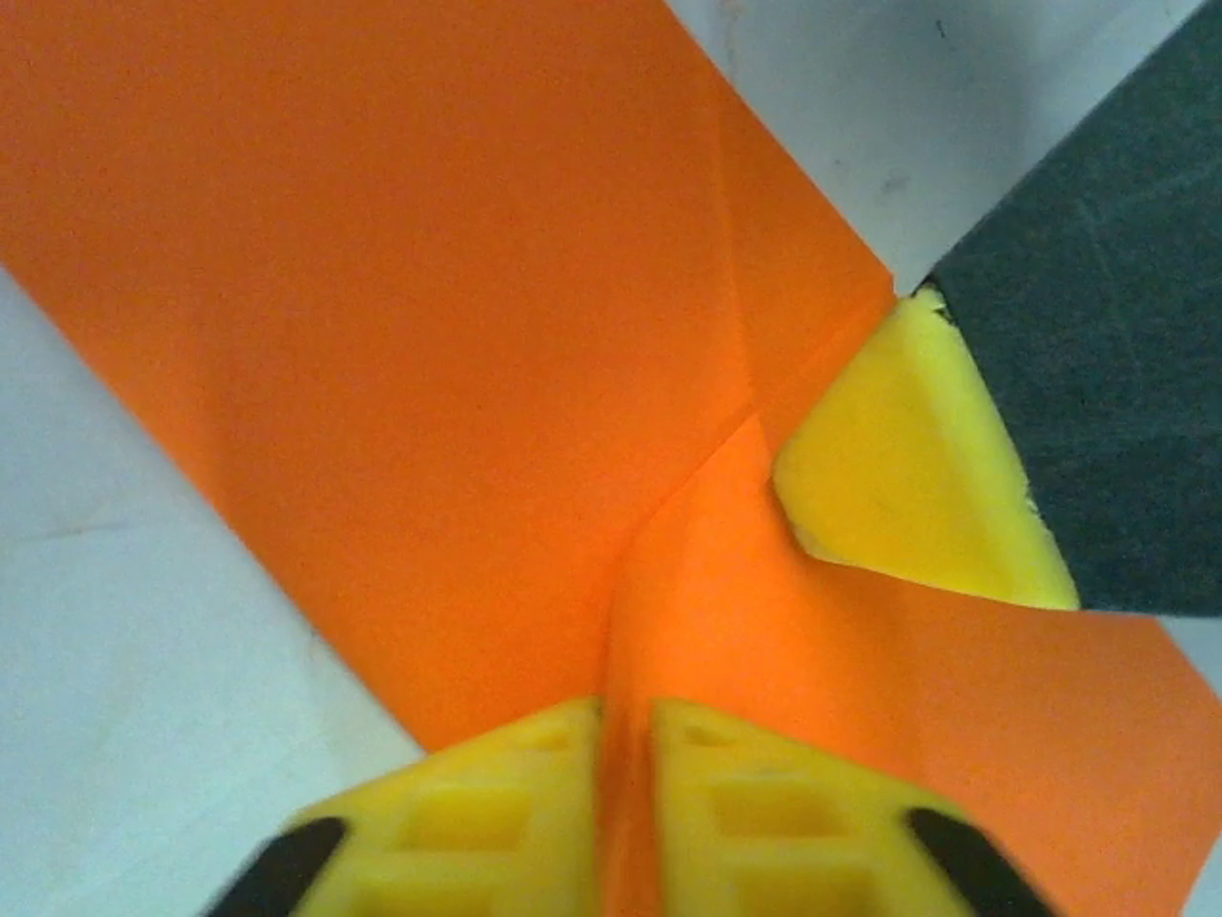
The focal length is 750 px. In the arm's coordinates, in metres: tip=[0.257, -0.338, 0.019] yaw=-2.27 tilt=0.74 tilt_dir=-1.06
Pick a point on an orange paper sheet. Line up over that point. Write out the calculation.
Orange paper sheet: at (464, 287)
Spot straight below the gripper: (614, 732)
Error right in the image ≈ -0.022 m
Error up in the image ≈ 0.059 m
Image right, in the arm's axes = (cos(yaw), sin(yaw)) = (cos(-2.27), sin(-2.27)) = (-0.644, -0.765)
Image up, in the arm's axes = (-sin(yaw), cos(yaw)) = (0.765, -0.644)
Move = error right * image right + error up * image up = -0.022 * (-0.644, -0.765) + 0.059 * (0.765, -0.644) = (0.059, -0.021) m
Target = tip + move = (0.257, -0.338) + (0.059, -0.021) = (0.316, -0.359) m
Distance to move = sqrt(0.059^2 + (-0.021)^2) = 0.063 m
Lined up already (within 0.02 m)? 0.063 >= 0.02, so no
